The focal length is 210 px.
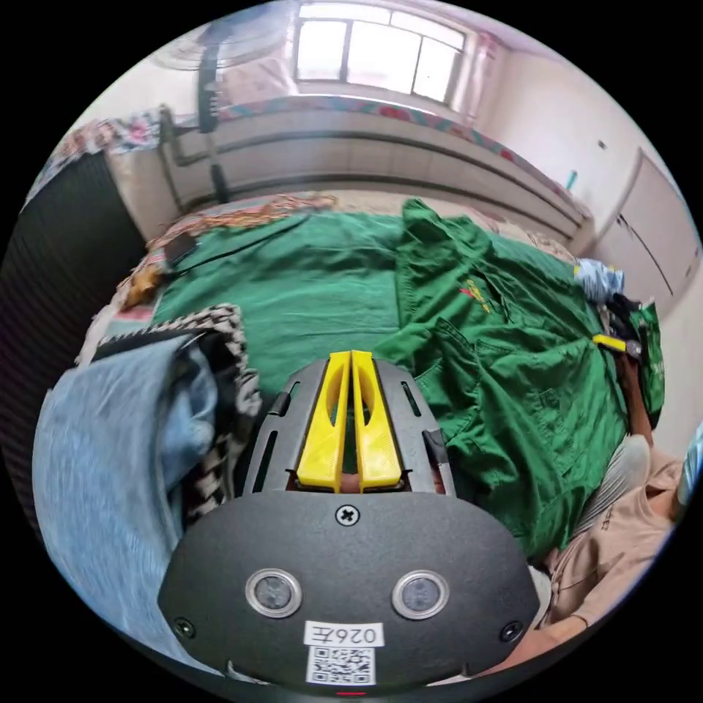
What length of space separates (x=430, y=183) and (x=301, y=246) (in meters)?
1.289

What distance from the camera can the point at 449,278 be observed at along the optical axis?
41.1cm

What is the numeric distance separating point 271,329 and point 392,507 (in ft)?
1.139

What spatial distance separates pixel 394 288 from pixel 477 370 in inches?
9.20

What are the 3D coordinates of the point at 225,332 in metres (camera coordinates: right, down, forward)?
(-0.167, -0.033, 0.237)

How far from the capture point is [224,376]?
7.02 inches

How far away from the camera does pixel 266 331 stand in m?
0.341

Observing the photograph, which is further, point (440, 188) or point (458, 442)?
point (440, 188)

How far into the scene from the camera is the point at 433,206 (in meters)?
0.663

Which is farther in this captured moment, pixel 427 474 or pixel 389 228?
pixel 389 228

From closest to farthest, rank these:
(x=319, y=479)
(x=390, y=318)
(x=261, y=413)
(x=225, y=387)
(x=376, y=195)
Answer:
(x=319, y=479) < (x=225, y=387) < (x=261, y=413) < (x=390, y=318) < (x=376, y=195)

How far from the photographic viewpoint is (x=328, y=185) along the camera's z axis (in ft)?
3.260

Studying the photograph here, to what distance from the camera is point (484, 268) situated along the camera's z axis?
1.486 ft

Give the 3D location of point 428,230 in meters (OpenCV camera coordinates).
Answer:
(0.189, -0.321, 0.442)

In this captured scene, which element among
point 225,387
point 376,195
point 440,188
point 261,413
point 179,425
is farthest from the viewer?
point 440,188

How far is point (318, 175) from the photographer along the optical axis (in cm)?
92.1

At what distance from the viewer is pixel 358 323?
0.363 metres

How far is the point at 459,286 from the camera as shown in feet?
1.311

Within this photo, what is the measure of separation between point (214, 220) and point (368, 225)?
0.483m

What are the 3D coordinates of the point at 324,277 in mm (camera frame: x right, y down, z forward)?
(-61, -173, 421)

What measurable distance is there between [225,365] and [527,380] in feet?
1.612

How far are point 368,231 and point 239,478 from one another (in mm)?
567

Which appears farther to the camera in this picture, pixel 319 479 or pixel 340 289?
pixel 340 289
